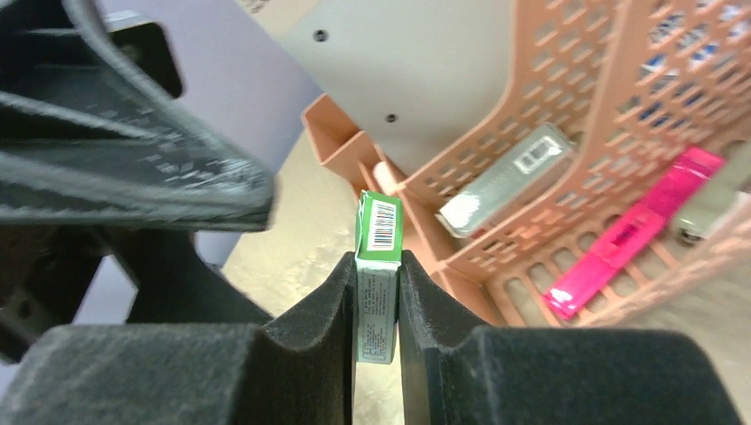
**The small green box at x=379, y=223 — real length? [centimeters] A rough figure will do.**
6 cm

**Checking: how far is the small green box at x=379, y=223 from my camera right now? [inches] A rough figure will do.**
5 in

